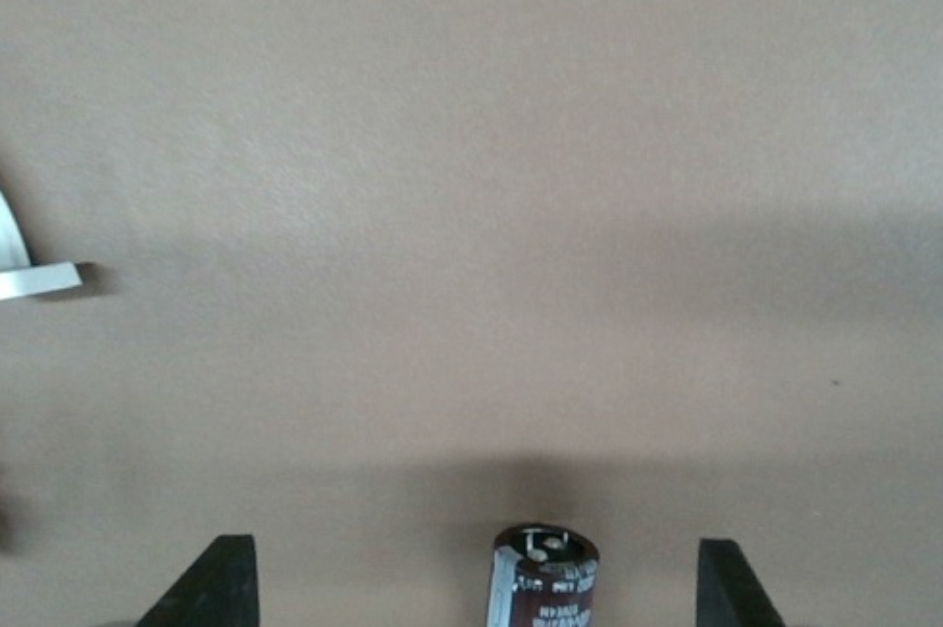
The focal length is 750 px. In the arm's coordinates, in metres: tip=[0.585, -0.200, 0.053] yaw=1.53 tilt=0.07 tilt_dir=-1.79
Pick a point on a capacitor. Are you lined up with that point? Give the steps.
Capacitor: pixel (545, 566)
Where the gripper would land: (503, 484)
Gap right in the picture ≈ 0.014 m
Gap up in the picture ≈ -0.015 m
Picture right, in the arm's axes = (cos(yaw), sin(yaw)) = (cos(1.53), sin(1.53)) = (0.041, 0.999)
Picture up, in the arm's axes = (-sin(yaw), cos(yaw)) = (-0.999, 0.041)
Move = gap right × picture right + gap up × picture up = 0.014 × (0.041, 0.999) + (-0.015) × (-0.999, 0.041) = (0.016, 0.013) m
New position = tip + move = (0.585, -0.200) + (0.016, 0.013) = (0.601, -0.187) m
Length of the move = √(0.016² + 0.013²) = 0.021 m
Lined up (within 0.02 m)? 0.021 ≥ 0.02, so no
